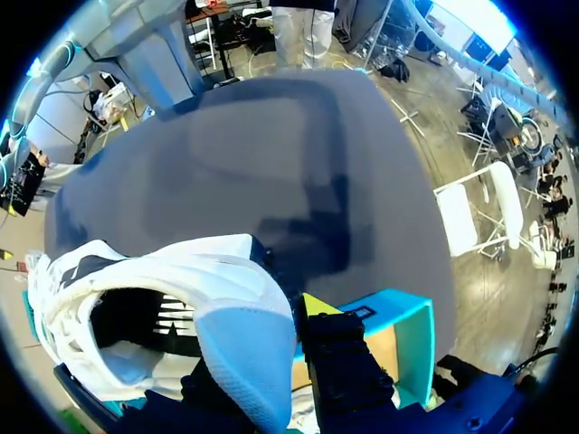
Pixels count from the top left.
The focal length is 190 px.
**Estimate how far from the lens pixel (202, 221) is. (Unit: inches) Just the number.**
14.8

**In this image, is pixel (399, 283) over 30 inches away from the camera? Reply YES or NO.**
NO

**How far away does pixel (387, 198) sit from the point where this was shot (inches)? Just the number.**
15.6

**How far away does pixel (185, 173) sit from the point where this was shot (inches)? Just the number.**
15.5

